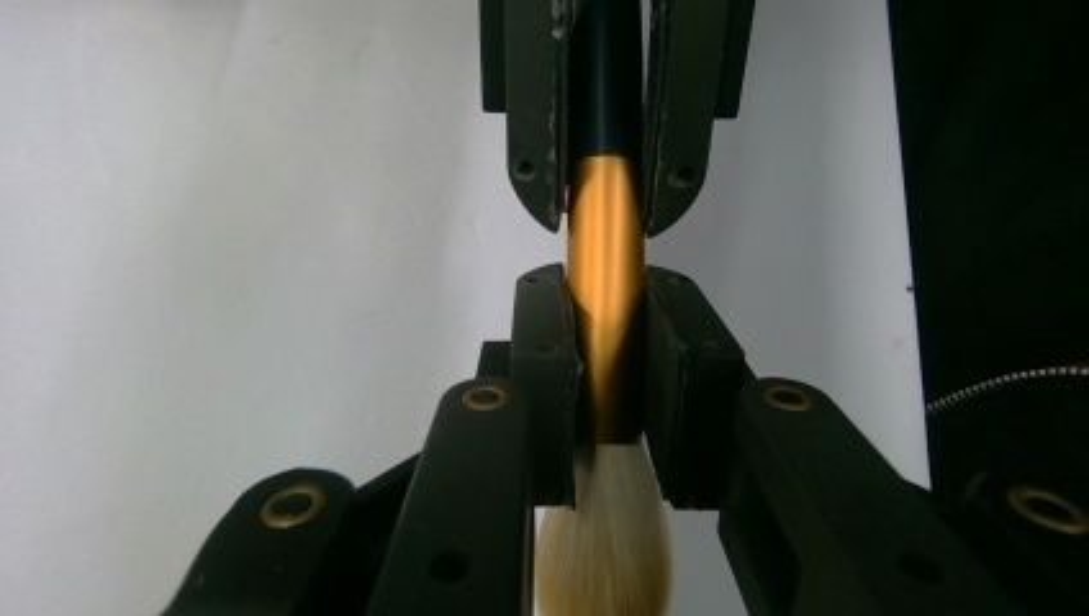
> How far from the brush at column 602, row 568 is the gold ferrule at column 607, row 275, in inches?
As the crow flies, the gold ferrule at column 607, row 275 to the brush at column 602, row 568 is 1.8 in.
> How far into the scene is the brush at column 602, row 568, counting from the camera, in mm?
The distance from the camera to the brush at column 602, row 568 is 82 mm.
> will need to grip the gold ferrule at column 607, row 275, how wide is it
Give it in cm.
The gold ferrule at column 607, row 275 is approximately 1.2 cm in width.
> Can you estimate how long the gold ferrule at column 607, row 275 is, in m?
The longest measurement of the gold ferrule at column 607, row 275 is around 0.046 m.
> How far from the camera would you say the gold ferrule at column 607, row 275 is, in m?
The camera is separated from the gold ferrule at column 607, row 275 by 0.092 m.
